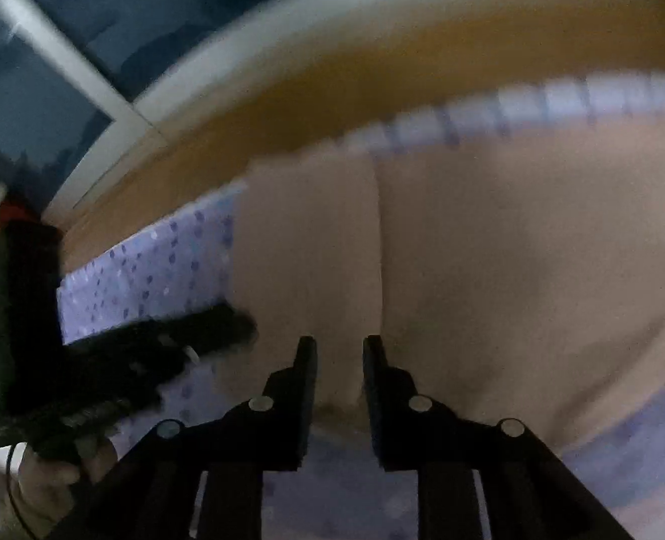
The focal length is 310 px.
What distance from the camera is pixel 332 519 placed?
129 millimetres

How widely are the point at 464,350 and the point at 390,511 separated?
0.093 meters

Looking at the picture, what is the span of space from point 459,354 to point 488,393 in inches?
0.99

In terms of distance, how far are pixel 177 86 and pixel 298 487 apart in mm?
424

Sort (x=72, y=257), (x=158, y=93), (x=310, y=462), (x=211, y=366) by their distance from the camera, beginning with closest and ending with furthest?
1. (x=310, y=462)
2. (x=211, y=366)
3. (x=158, y=93)
4. (x=72, y=257)

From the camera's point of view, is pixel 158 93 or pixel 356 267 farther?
pixel 158 93

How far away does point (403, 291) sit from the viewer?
0.164 metres

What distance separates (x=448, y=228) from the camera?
0.164 m

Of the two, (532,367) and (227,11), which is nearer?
(532,367)

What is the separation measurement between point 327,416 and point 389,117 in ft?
0.727

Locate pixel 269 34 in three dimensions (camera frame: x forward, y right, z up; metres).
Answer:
(0.257, -0.069, 0.256)

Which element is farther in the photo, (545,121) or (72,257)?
(72,257)

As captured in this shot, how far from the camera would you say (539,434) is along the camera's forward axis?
104 mm

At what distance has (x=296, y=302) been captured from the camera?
188 mm

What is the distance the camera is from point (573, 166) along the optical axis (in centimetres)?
13.7

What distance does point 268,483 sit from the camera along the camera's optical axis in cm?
15.4

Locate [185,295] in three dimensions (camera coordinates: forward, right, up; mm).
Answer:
(263, -137, -24)

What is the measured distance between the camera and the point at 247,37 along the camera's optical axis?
0.845 feet

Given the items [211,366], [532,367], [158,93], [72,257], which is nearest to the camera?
[532,367]

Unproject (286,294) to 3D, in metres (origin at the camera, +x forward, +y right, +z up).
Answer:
(0.192, -0.029, -0.016)

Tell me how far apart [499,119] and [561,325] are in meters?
0.148

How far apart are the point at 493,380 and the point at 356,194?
0.140m

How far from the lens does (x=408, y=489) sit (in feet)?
0.401
